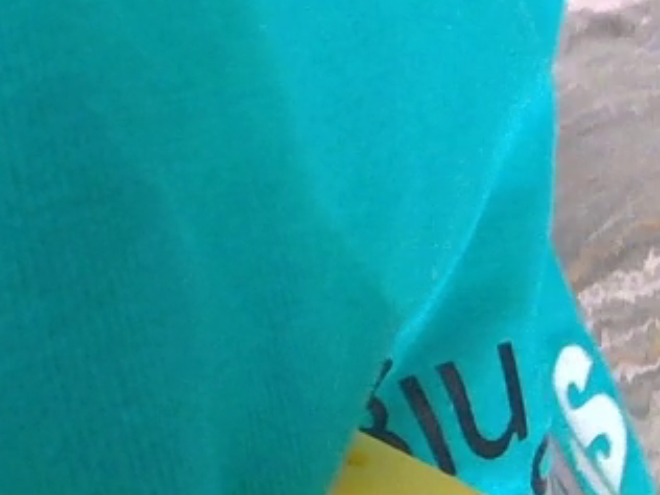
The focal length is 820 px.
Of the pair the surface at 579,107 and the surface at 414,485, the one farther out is the surface at 579,107.
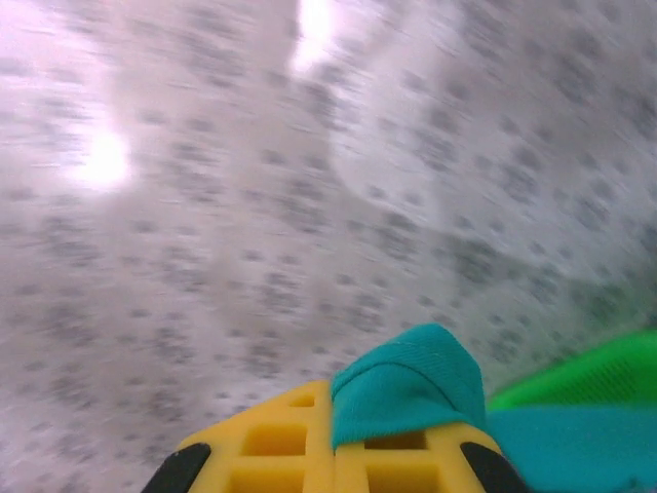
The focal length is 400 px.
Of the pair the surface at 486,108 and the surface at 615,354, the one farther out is the surface at 615,354.
